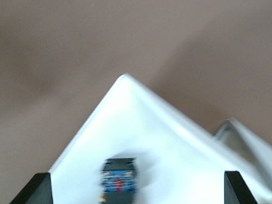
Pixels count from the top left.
Distance from the claw tips to the drawer at pixel (170,140) is estimated at 7 in.
The camera is separated from the button at pixel (118,190) by 12 in.
In the photo, the button at pixel (118,190) is found to the left of the gripper.
The end-effector-frame vertical offset from the gripper line to the button at pixel (118,190) comes out to 3 in down.
